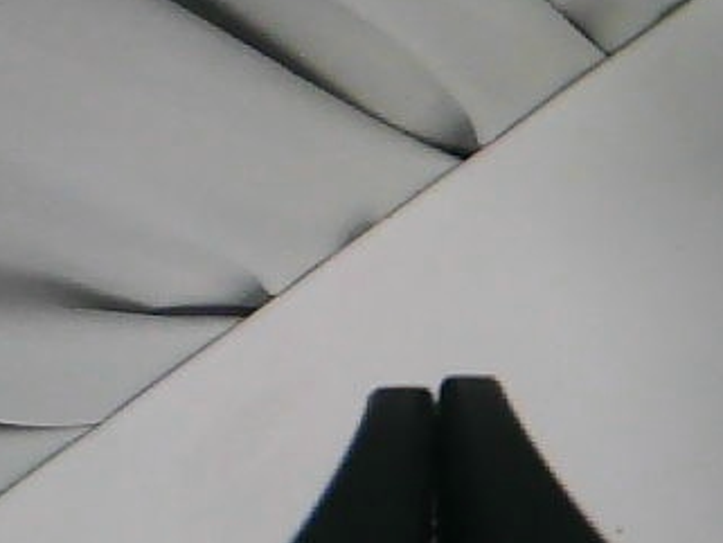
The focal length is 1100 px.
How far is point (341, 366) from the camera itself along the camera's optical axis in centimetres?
63.3

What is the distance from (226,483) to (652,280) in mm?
272

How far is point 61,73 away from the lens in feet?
1.414

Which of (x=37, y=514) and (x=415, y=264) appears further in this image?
(x=37, y=514)

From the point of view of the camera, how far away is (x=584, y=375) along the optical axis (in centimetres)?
55.1

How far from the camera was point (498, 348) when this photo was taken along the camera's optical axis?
581 millimetres

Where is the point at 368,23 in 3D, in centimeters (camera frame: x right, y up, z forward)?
(0.2, 10.7, 47.2)

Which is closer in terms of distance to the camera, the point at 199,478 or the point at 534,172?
the point at 534,172

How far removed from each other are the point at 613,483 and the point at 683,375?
2.37 inches

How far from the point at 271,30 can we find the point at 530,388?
0.223m

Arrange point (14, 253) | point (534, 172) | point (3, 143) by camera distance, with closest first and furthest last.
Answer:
point (3, 143), point (14, 253), point (534, 172)

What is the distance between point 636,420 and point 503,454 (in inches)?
17.95

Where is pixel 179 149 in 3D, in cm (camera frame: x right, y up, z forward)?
(-8.2, 5.5, 50.2)

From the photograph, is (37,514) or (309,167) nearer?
(309,167)

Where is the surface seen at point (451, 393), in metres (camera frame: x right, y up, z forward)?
(0.009, -0.012, 0.108)

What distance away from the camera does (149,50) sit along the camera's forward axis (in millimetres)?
440

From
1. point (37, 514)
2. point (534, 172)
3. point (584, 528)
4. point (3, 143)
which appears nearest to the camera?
point (584, 528)

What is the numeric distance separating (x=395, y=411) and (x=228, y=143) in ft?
1.370

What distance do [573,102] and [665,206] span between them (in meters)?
0.082

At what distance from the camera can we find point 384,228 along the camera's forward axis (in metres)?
0.640

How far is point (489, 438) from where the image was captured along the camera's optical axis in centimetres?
9.7

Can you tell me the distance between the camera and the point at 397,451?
98mm

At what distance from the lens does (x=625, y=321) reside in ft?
1.786
